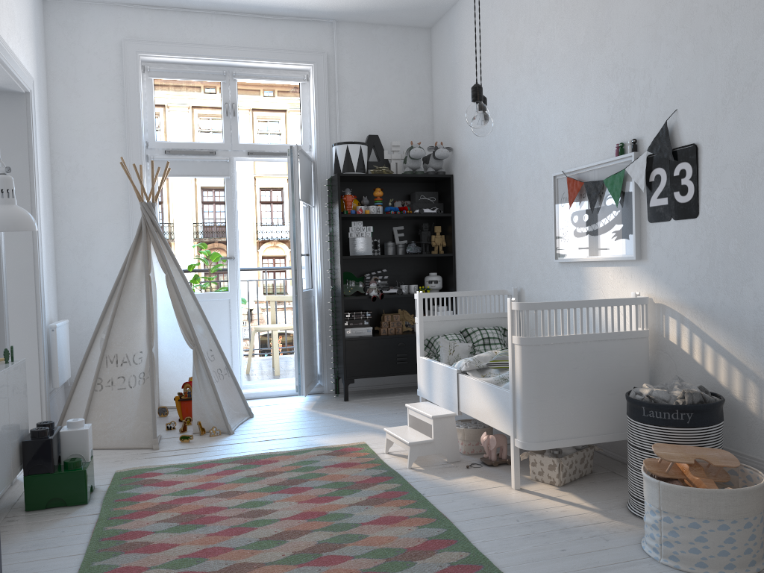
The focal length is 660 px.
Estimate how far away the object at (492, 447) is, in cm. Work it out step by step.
Endpoints: (495, 434), (495, 466)
Real size ≈ 16.1 cm
Apparent size = 466 − 434 = 32 px
Depth = focal length × real size / apparent size = 660 × 16.1 / 32 = 332.1 cm
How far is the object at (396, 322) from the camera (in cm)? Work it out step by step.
Endpoints: (379, 325), (414, 319)
Real size ≈ 27.7 cm
Apparent size = √((414 − 379)² + (325 − 319)²) = 36 px
Depth = focal length × real size / apparent size = 660 × 27.7 / 36 = 507.8 cm
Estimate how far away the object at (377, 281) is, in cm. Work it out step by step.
Endpoints: (364, 282), (388, 278)
Real size ≈ 19.1 cm
Apparent size = √((388 − 364)² + (282 − 278)²) = 24 px
Depth = focal length × real size / apparent size = 660 × 19.1 / 24 = 525.3 cm
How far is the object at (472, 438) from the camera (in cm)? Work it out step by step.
Endpoints: (456, 432), (492, 432)
Real size ≈ 19.1 cm
Apparent size = 492 − 456 = 36 px
Depth = focal length × real size / apparent size = 660 × 19.1 / 36 = 350.2 cm
